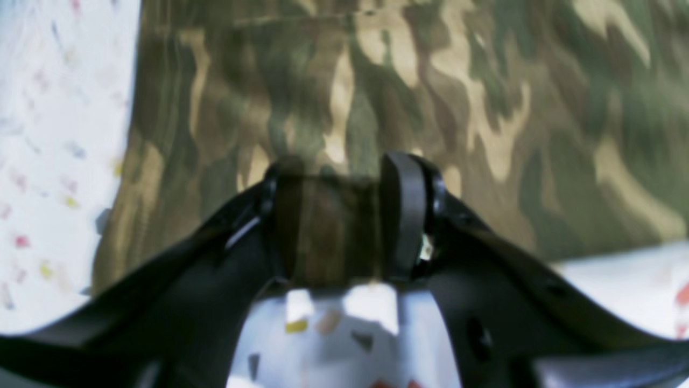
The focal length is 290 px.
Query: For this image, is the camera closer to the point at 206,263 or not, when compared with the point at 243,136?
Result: yes
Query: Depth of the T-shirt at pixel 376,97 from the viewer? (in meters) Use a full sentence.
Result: The T-shirt at pixel 376,97 is at a depth of 0.159 m.
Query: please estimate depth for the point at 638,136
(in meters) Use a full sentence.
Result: From the viewpoint of this photo, the point at 638,136 is 0.133 m away.
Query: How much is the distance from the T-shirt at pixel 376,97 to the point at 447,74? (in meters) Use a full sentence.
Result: The vector from the T-shirt at pixel 376,97 to the point at 447,74 has a length of 0.039 m.
